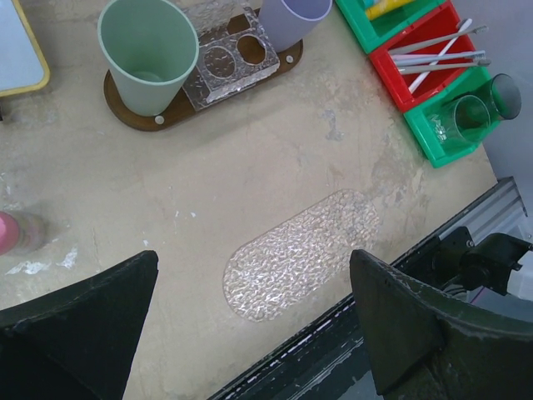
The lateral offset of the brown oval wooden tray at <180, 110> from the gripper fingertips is 11 centimetres left.
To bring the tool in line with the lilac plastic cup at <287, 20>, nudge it right.
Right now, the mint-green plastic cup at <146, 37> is 31 centimetres from the gripper tips.
